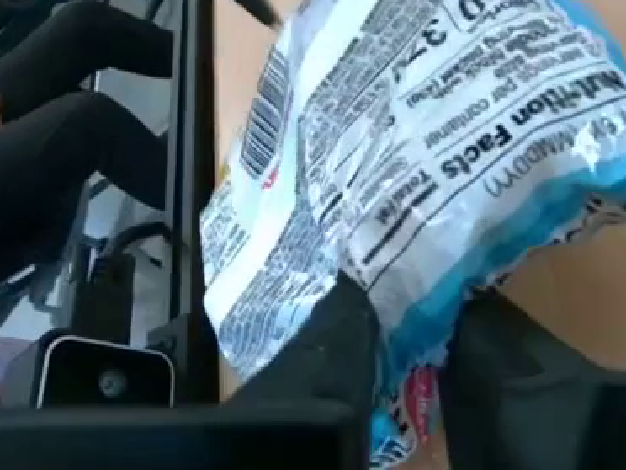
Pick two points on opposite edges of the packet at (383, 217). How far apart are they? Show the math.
Physical span ≈ 10.1 cm
Opposite edges: (234, 365), (590, 14)
Span in pixels = √((590 − 234)² + (365 − 14)²) = 500 px
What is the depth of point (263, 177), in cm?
13.7
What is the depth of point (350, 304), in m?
0.084
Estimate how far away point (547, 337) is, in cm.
7.3
